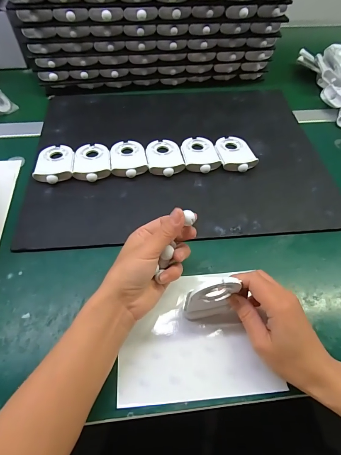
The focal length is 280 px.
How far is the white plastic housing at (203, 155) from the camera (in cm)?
47.5
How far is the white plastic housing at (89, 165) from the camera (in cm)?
45.4
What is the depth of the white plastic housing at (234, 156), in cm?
47.4
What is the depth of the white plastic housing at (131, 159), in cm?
46.3
